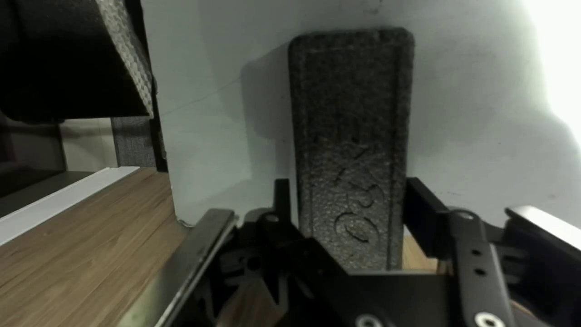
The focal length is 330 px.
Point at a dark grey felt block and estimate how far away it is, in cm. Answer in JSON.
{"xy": [350, 66], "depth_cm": 14.1}
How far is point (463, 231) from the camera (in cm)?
11.5
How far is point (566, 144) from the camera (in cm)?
15.9
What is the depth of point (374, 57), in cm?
13.9
